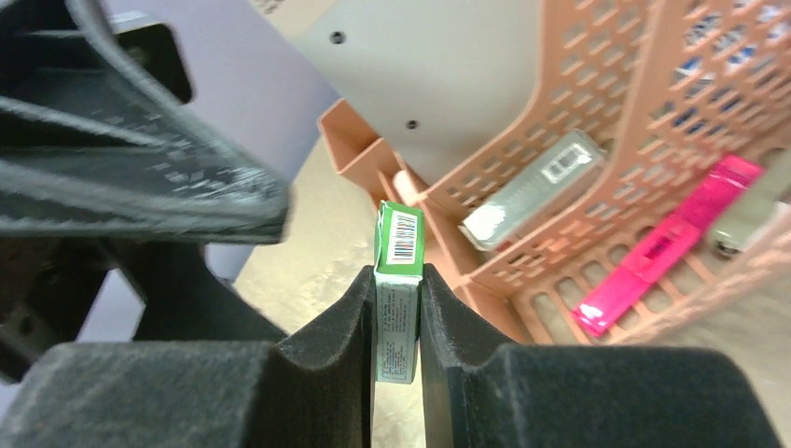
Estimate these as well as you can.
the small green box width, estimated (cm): 1.3
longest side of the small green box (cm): 6.1
